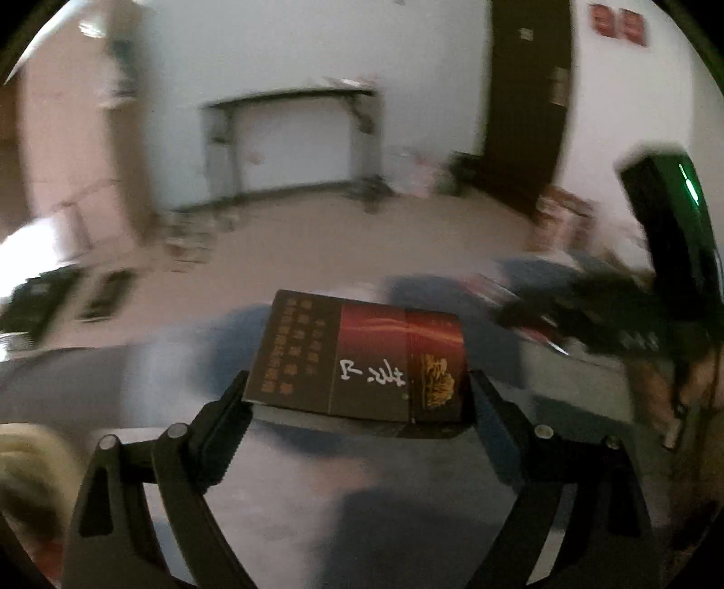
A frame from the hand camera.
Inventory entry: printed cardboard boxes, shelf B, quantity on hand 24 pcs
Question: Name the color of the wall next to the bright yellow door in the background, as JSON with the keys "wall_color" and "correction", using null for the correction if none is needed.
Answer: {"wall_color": "white", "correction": "The door is dark brown, not bright yellow."}

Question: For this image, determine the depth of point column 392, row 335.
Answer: 0.116 m

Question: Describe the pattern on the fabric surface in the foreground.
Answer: Large blue and grey blocks

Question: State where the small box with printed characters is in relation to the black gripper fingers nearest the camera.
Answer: The small box is held between the two black gripper fingers.

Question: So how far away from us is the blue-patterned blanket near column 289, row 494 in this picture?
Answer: 0.134 m

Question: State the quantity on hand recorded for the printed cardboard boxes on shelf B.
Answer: The recorded quantity on hand is 24 pcs.

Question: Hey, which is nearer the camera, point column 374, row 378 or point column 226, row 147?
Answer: point column 374, row 378

